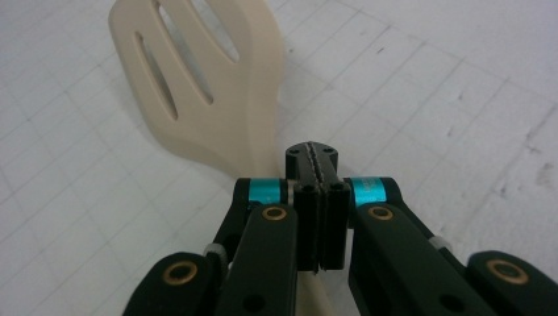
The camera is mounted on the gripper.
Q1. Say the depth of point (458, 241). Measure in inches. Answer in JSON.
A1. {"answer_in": 3.9}

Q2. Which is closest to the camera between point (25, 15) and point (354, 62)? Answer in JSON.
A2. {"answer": "point (354, 62)"}

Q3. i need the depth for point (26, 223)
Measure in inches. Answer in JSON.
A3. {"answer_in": 5.1}

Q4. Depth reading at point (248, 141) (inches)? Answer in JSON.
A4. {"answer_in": 3.8}

